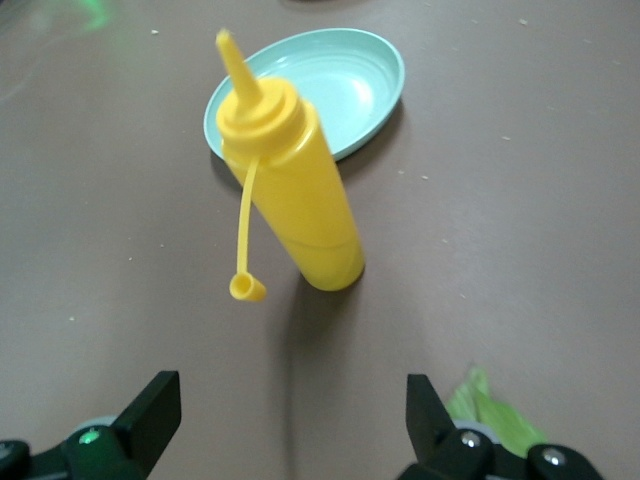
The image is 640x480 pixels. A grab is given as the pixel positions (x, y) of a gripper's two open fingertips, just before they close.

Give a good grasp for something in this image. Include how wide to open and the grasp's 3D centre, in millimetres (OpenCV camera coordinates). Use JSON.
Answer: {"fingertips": [[189, 117], [325, 107]], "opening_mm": 65, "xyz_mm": [-29, -54, 163]}

